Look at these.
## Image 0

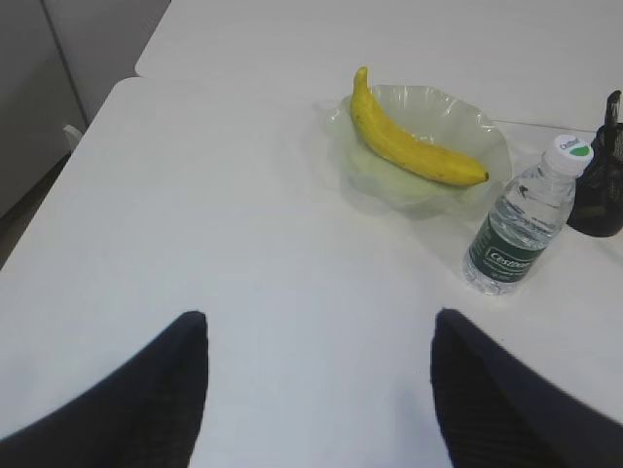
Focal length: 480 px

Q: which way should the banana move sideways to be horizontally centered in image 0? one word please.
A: Left.
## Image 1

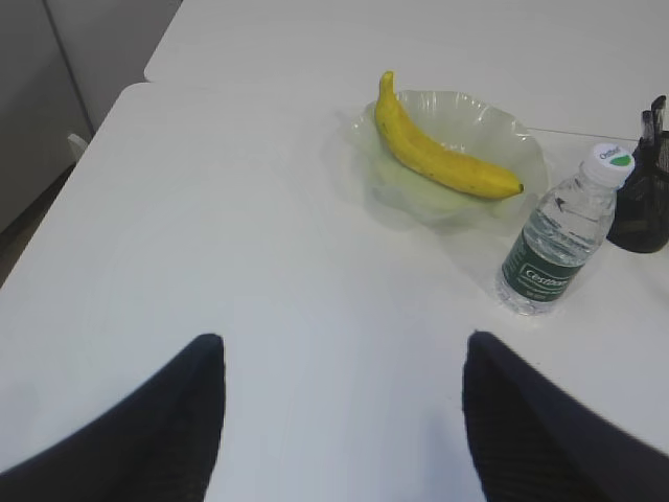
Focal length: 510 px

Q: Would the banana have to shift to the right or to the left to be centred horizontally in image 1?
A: Left.
